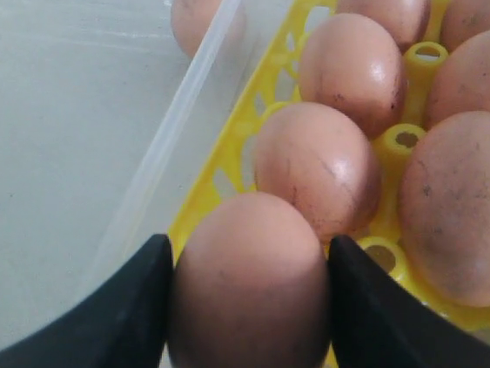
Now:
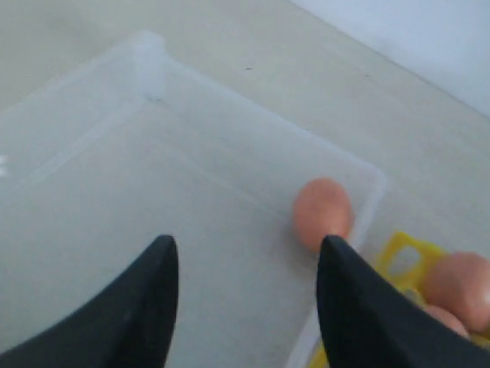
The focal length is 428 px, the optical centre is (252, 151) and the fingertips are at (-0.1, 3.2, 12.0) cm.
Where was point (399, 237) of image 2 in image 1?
[302, 2]
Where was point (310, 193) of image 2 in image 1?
out of view
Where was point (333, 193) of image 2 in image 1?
out of view
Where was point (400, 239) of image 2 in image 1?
[304, 3]
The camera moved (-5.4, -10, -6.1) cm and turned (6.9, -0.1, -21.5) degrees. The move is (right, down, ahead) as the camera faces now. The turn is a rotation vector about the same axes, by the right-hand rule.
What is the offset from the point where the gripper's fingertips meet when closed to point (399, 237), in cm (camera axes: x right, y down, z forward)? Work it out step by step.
In image 1: (302, 2)
Lens distortion: small
Corrected for the turn = (302, 2) rotated by (-6.9, 0.1, 21.5) degrees = (341, 84)
Shift in y = 84 - 237 = -153 px
Pixels from centre = 84 - 151 = -67 px
Depth = (focal length * move down - pixels from centre * move ahead) / shift = (428 * (-10) - (-67) * (-6.1)) / (-153) = (-4280 - 408.7) / (-153) = -4688.7 / (-153) = 30.6 cm
Right of the camera = (x - centre x) * depth / focal length = (399 - 252) * 30.6 / 428 = 10.5 cm
Down from the camera = (y - centre y) * depth / focal length = (237 - 151) * 30.6 / 428 = 6.1 cm
From the fingertips = (right, down, depth) - fingertips = (10.5, 6.1, 30.6) - (-0.1, 3.2, 12.0) = (10.6, 2.9, 18.6) cm
Between the fingers? no
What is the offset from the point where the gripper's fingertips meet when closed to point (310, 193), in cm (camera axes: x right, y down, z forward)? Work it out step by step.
In image 1: out of view, so can't triangulate
Depth: about 31.6 cm
Right of the camera = (x - centre x) * depth / focal length = (310 - 252) * 31.6 / 428 = 4.3 cm
Down from the camera = (y - centre y) * depth / focal length = (193 - 151) * 31.6 / 428 = 3.1 cm
From the fingertips = (right, down, depth) - fingertips = (4.3, 3.1, 31.6) - (-0.1, 3.2, 12.0) = (4.4, -0.1, 19.6) cm
Between the fingers? no
